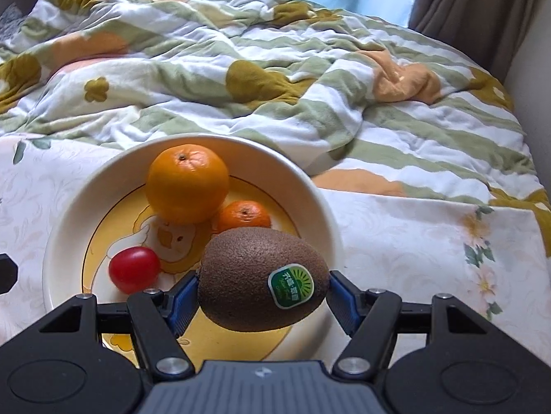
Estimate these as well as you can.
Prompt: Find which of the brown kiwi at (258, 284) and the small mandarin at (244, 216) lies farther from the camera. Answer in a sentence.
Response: When the brown kiwi at (258, 284) and the small mandarin at (244, 216) are compared by camera distance, the farther is the small mandarin.

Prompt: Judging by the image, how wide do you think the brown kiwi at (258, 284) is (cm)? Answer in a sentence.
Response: The real width of the brown kiwi at (258, 284) is roughly 5.4 cm.

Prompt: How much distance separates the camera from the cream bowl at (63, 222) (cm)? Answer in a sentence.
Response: From the lens, the cream bowl at (63, 222) is about 18.6 cm away.

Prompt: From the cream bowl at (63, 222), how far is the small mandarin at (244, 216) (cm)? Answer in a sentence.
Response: From the cream bowl at (63, 222) to the small mandarin at (244, 216) it is 12.9 cm.

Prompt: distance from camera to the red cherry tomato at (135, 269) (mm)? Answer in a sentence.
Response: The depth of the red cherry tomato at (135, 269) is 179 mm.

